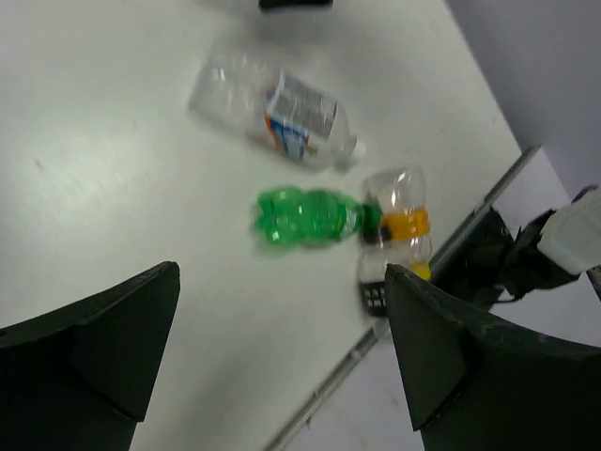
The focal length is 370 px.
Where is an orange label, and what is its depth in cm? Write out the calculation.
Pixel: (406, 225)
Edges: (388, 228), (428, 222)
Apparent size = sqrt((428 - 388)^2 + (228 - 222)^2) = 40 px
Physical size ≈ 4.8 cm
Distance from the camera = focal length * physical size / apparent size = 370 * 4.8 / 40 = 44.4 cm
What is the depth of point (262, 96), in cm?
35.1
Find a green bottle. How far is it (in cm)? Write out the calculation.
Pixel: (315, 216)
Edges: (316, 243), (320, 190)
Apparent size = sqrt((320 - 316)^2 + (243 - 190)^2) = 53 px
Physical size ≈ 5.5 cm
Distance from the camera = focal length * physical size / apparent size = 370 * 5.5 / 53 = 38.4 cm
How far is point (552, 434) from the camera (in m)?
0.057
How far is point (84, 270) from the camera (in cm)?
32.4
